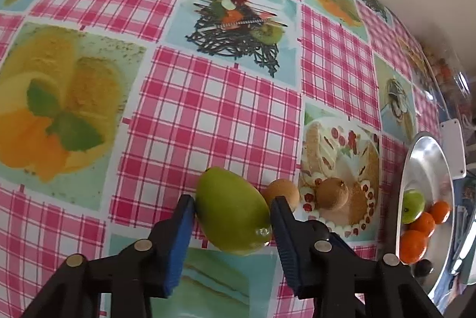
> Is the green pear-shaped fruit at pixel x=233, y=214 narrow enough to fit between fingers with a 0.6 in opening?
no
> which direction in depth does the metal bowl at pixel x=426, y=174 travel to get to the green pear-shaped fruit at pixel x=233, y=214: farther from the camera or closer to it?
closer
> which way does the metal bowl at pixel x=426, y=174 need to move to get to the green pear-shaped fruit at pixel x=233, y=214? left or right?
left
